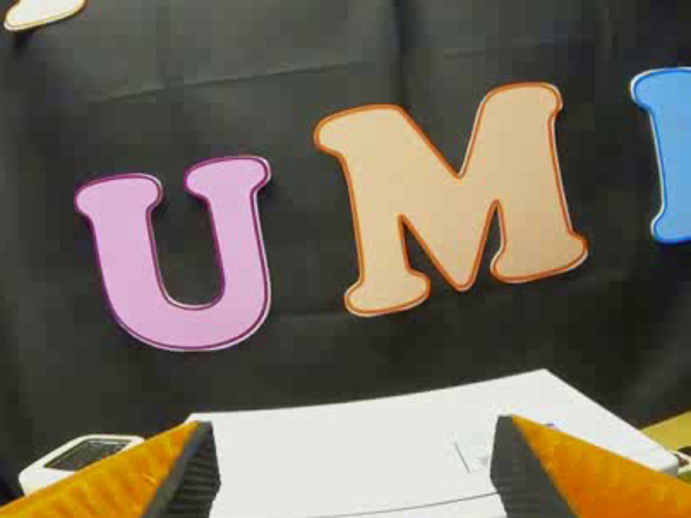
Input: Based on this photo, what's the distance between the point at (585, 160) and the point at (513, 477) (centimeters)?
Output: Approximately 66.5 centimeters.
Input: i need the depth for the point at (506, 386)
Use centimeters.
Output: 53.4 centimeters.
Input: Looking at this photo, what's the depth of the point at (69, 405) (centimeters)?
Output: 74.3 centimeters.
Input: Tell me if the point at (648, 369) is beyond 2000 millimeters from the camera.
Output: no
